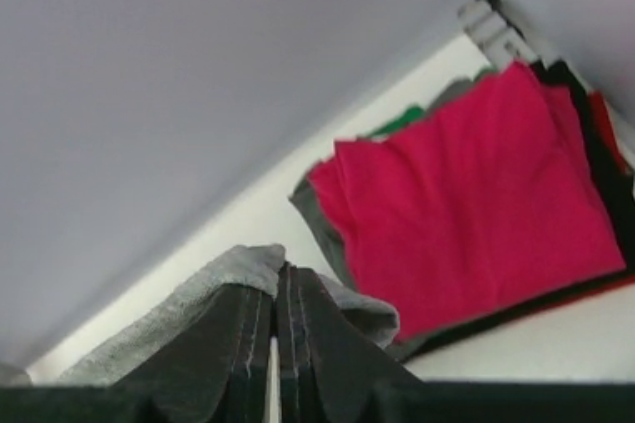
* **the cloth located at (459, 213) distance from lens:** 22.3 inches
* **width across the cloth located at (459, 213):** 8.8 inches
